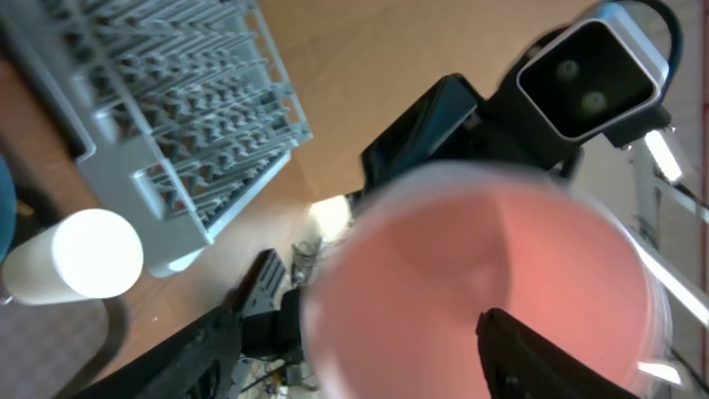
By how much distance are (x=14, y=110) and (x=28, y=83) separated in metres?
0.038

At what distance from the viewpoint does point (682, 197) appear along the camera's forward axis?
313.3cm

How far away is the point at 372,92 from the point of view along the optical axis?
88.5 centimetres

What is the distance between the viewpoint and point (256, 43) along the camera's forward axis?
0.789m

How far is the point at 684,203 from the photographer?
123.47 inches

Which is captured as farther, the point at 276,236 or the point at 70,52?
the point at 276,236

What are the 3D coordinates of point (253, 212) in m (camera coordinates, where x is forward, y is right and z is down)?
(0.712, -0.206, 0.024)

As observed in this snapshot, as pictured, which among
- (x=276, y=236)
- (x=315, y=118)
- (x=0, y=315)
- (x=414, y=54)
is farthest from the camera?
(x=315, y=118)

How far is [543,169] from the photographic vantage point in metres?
0.184

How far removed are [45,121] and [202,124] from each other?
232mm

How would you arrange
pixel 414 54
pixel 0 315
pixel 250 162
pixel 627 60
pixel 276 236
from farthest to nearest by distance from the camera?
pixel 414 54, pixel 276 236, pixel 250 162, pixel 0 315, pixel 627 60

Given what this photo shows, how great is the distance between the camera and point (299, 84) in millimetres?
904

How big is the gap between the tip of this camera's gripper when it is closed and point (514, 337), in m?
0.040

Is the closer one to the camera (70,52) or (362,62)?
(70,52)

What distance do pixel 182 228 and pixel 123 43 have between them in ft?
0.921

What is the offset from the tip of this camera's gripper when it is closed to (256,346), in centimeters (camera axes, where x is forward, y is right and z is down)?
(40.4, -14.0, 17.0)

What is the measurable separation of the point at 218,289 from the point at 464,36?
0.720m

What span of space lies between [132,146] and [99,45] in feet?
0.327

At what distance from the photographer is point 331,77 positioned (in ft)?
2.897

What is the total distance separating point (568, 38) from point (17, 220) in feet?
1.457

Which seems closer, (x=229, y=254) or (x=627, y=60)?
(x=627, y=60)

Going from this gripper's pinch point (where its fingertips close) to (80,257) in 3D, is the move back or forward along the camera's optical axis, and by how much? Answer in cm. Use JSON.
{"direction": "forward", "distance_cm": 19.2}

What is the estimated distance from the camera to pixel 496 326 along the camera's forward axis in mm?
85

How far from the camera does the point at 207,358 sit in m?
0.083

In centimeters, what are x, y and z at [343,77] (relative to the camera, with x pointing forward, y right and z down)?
(87.9, -3.3, -30.0)

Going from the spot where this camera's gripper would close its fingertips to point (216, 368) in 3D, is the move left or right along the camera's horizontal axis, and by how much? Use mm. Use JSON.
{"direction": "left", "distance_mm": 34}

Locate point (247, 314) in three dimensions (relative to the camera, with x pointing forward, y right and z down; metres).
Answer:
(0.568, -0.174, 0.181)
